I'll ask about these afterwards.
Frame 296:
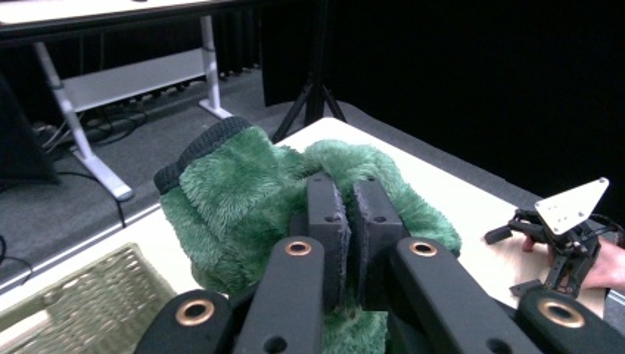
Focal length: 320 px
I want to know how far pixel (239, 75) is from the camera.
Roughly 2.43 m

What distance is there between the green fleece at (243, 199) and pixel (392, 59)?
Roughly 1.47 m

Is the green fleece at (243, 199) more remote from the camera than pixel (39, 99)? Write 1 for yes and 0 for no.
0

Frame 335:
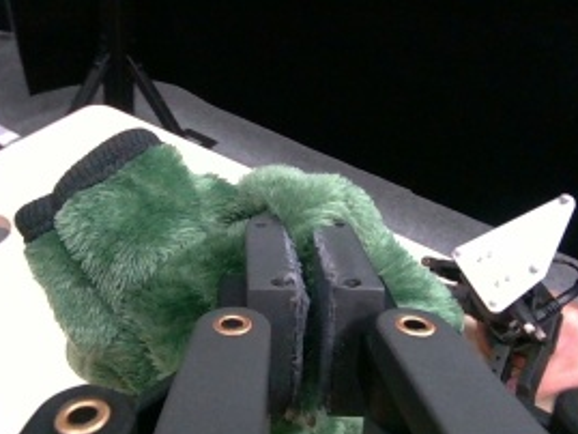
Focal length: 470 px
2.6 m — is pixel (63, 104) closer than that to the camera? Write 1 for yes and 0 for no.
1

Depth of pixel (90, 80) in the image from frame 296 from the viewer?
Roughly 1.43 m

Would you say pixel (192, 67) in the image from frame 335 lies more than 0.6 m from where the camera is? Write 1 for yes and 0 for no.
1

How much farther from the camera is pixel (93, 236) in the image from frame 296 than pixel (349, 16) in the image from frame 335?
0.20 m

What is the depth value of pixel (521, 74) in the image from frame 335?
Roughly 0.92 m

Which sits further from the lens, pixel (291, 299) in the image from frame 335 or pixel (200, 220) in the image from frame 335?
Pixel (200, 220) in the image from frame 335

